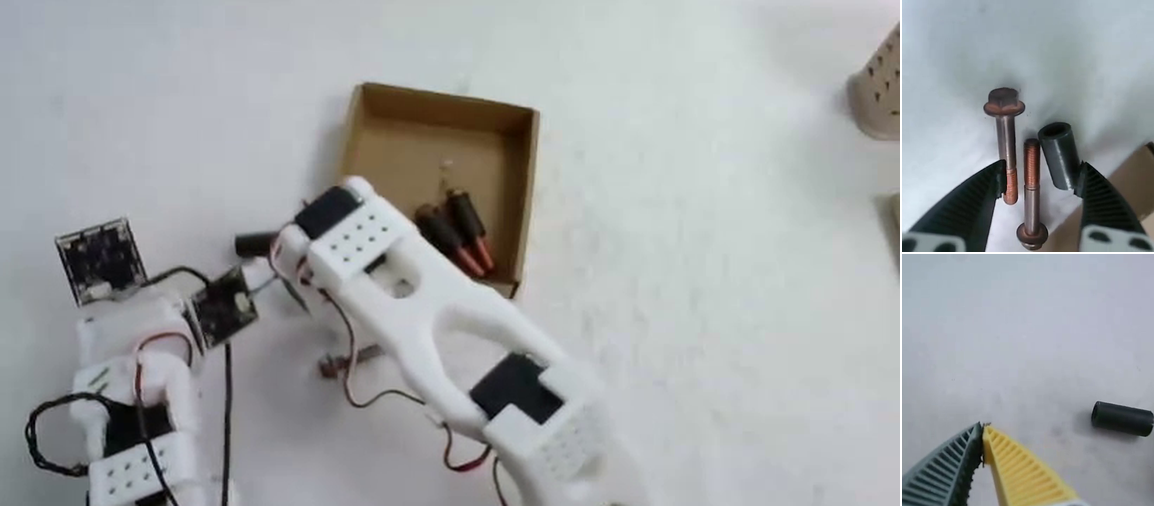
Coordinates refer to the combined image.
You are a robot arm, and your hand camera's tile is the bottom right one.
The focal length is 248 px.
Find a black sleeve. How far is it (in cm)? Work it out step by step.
Location: (1122, 417)
Opposite edges: (1120, 431), (1125, 406)
Apparent size = √((1125 - 1120)² + (431 - 406)²) = 25 px
Real size ≈ 1.7 cm
Distance = focal length × real size / apparent size = 248 × 1.7 / 25 = 16.9 cm
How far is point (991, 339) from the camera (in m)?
0.221
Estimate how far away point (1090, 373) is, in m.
0.200
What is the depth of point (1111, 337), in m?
0.217
